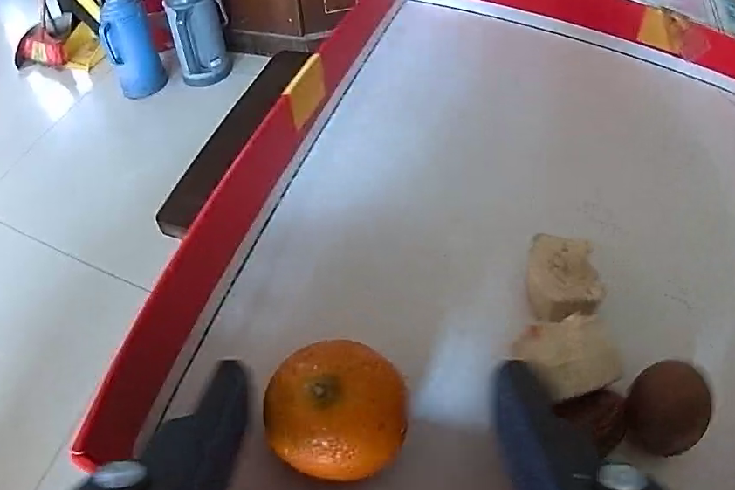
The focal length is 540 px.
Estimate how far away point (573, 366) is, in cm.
11.2
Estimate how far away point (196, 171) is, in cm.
60.3
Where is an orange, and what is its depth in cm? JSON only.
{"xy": [333, 402], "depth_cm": 10.5}
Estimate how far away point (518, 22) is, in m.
0.25
